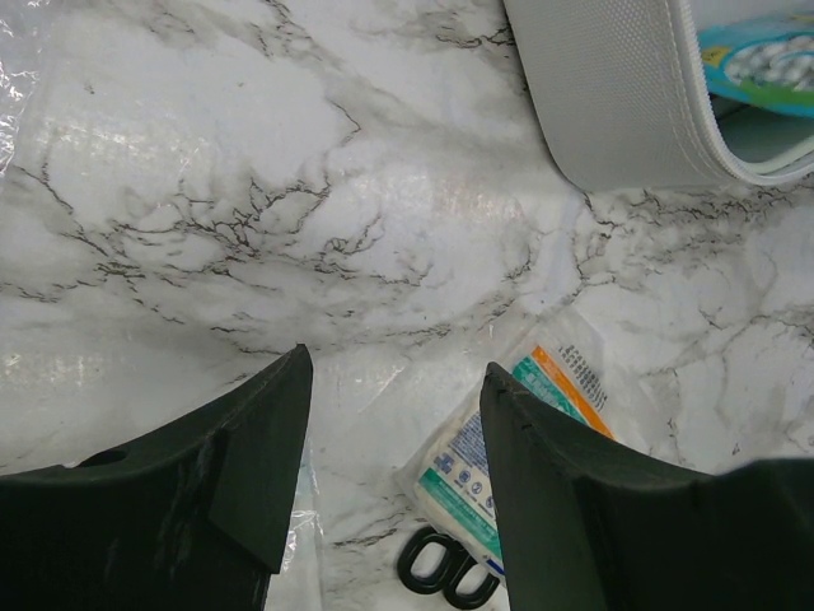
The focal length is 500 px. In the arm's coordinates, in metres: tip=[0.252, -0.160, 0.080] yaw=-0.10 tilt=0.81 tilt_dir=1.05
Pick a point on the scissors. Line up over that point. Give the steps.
Scissors: pixel (455, 563)
Where the gripper would land: (332, 333)
Offset right in the image ≈ 0.061 m
Offset up in the image ≈ -0.125 m
Image right, in the arm's axes = (cos(yaw), sin(yaw)) = (cos(-0.10), sin(-0.10)) = (0.995, -0.100)
Image up, in the arm's axes = (-sin(yaw), cos(yaw)) = (0.100, 0.995)
Move = offset right × image right + offset up × image up = 0.061 × (0.995, -0.100) + (-0.125) × (0.100, 0.995) = (0.048, -0.130) m
Target = tip + move = (0.252, -0.160) + (0.048, -0.130) = (0.300, -0.290) m
Length of the move = √(0.048² + (-0.130)²) = 0.139 m
Lined up before moving (within 0.02 m)? 0.139 ≥ 0.02, so no
